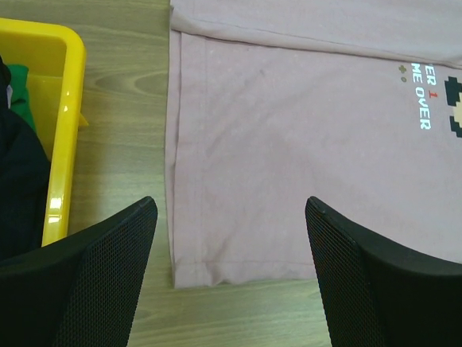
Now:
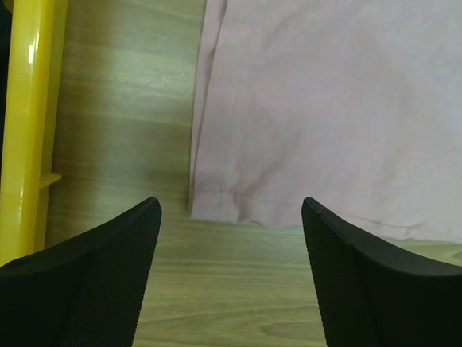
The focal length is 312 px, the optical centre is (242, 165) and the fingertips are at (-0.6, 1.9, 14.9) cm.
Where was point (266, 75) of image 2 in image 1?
[213, 173]
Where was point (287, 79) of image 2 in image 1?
[227, 173]
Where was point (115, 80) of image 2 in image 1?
[109, 195]
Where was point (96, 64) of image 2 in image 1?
[95, 186]
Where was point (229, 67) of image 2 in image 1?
[186, 172]
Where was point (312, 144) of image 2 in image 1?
[256, 214]
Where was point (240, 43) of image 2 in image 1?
[191, 156]
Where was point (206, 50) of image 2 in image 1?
[169, 165]
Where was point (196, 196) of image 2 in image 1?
[177, 269]
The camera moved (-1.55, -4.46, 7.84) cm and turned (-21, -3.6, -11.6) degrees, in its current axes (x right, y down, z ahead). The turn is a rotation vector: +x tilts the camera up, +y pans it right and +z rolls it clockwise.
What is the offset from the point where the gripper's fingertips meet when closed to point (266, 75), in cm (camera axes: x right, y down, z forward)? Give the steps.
In image 1: (213, 173)
Lens distortion: small
Corrected for the turn = (213, 173) rotated by (21, 3.6, 11.6) degrees = (243, 51)
Shift in y = 51 - 75 = -24 px
Pixels from centre = 51 - 165 = -114 px
Depth = (focal length × move down - pixels from centre × move ahead) / shift = (312 × (-4.46) - (-114) × 7.84) / (-24) = (-1391.52 - (-893.76)) / (-24) = -497.76 / (-24) = 20.7 cm
Right of the camera = (x - centre x) × depth / focal length = (266 - 242) × 20.7 / 312 = 1.6 cm
Down from the camera = (y - centre y) × depth / focal length = (75 - 165) × 20.7 / 312 = -6.0 cm
Offset = (right, down, depth) - fingertips = (1.6, -6.0, 20.7) - (-0.6, 1.9, 14.9) = (2.2, -7.9, 5.8) cm
Between the fingers? no
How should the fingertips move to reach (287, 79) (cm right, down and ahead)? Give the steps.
In image 1: (227, 173)
Lens distortion: small
Corrected for the turn = (227, 173) rotated by (21, 3.6, 11.6) degrees = (257, 54)
Shift in x = 257 - 287 = -30 px
Pixels from centre = 257 - 242 = 15 px
Depth = (focal length × move right - pixels from centre × move ahead) / shift = (312 × (-1.55) - 15 × 7.84) / (-30) = (-483.6 - 117.6) / (-30) = -601.2 / (-30) = 20.0 cm
Right of the camera = (x - centre x) × depth / focal length = (287 - 242) × 20.0 / 312 = 2.9 cm
Down from the camera = (y - centre y) × depth / focal length = (79 - 165) × 20.0 / 312 = -5.5 cm
Offset = (right, down, depth) - fingertips = (2.9, -5.5, 20.0) - (-0.6, 1.9, 14.9) = (3.5, -7.4, 5.1) cm
Between the fingers? no
